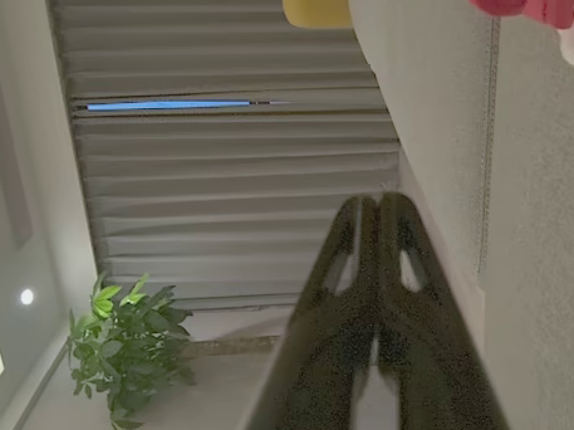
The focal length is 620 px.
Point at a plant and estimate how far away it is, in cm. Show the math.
Location: (127, 336)
Edges: (74, 392), (177, 308)
Span in the image = sqrt((177 - 74)**2 + (392 - 308)**2) = 133 px
Actual span ~ 74.1 cm
Depth = focal length * actual span / span in the image = 620 * 74.1 / 133 = 345.4 cm
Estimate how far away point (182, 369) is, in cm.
351.5
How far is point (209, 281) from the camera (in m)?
4.187
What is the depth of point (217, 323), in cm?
414.1
